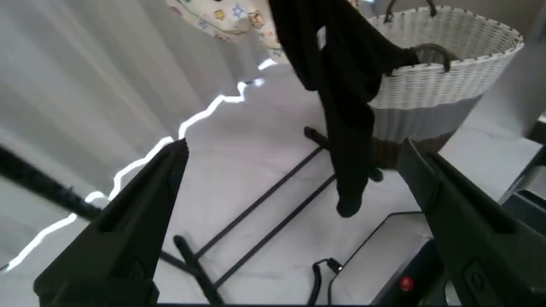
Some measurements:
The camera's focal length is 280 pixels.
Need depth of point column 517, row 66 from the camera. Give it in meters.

The camera is 1.21 m from point column 517, row 66.

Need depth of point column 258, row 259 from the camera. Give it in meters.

The camera is 0.97 m from point column 258, row 259.

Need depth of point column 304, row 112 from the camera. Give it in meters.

The camera is 1.37 m from point column 304, row 112.

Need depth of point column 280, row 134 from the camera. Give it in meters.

The camera is 1.32 m from point column 280, row 134.

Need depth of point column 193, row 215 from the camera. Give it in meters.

The camera is 1.16 m from point column 193, row 215.

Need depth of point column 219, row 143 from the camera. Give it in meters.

The camera is 1.38 m from point column 219, row 143.

